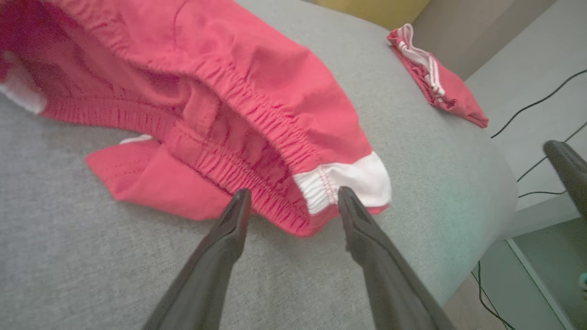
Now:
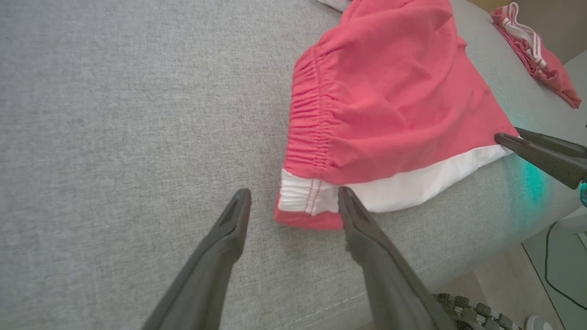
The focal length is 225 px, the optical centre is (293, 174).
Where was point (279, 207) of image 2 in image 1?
moved
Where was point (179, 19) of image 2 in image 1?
out of view
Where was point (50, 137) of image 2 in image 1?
out of view
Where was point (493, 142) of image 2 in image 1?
hidden
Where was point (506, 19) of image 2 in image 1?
[402, 42]
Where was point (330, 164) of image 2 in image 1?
moved
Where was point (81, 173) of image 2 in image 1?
out of view
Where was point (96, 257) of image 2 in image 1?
out of view
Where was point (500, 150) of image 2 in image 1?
hidden
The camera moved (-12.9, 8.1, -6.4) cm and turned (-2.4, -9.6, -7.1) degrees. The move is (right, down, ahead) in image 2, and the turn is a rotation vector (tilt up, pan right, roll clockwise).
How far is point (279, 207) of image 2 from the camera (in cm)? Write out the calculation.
In image 1: it moved, so can't triangulate
Depth ~ 10.8 cm
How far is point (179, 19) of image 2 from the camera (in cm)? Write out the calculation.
In image 1: out of view, so can't triangulate
Depth ~ 15.4 cm
